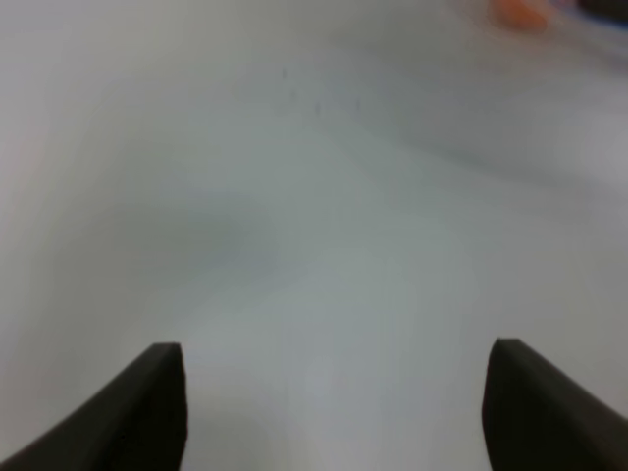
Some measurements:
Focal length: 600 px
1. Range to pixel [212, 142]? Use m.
0.346 m
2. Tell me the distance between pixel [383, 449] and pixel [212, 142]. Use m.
0.195 m
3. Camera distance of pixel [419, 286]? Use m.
0.336 m
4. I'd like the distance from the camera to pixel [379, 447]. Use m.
0.320 m
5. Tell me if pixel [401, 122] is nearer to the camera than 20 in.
yes
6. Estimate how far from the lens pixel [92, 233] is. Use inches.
13.2 in
